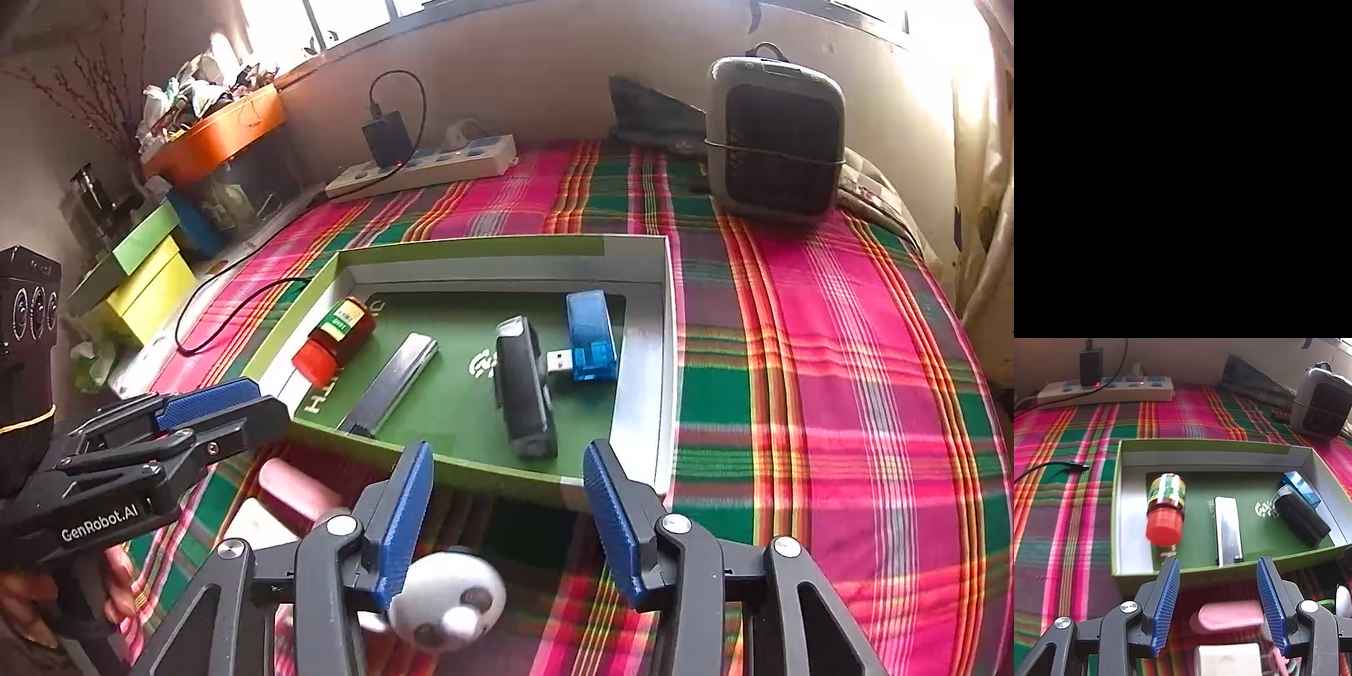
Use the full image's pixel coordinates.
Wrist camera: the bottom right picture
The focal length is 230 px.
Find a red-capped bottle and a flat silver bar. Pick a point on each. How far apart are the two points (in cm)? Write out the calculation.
Red-capped bottle: at (1166, 511), depth ≈ 16.9 cm
Flat silver bar: at (1228, 532), depth ≈ 19.3 cm
Offset in the image plane ≈ 5.1 cm
Depth offset = 19.3 − 16.9 = 2.4 cm
Total distance = √(offset in the image plane² + depth offset²) = √(5.1² + 2.4²) = 5.6 cm
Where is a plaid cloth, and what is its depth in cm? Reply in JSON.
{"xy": [1031, 549], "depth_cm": 14.7}
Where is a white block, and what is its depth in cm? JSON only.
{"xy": [1228, 669], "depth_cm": 11.2}
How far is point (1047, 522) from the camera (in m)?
0.168
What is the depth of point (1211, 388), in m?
0.462
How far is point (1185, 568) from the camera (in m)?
0.172
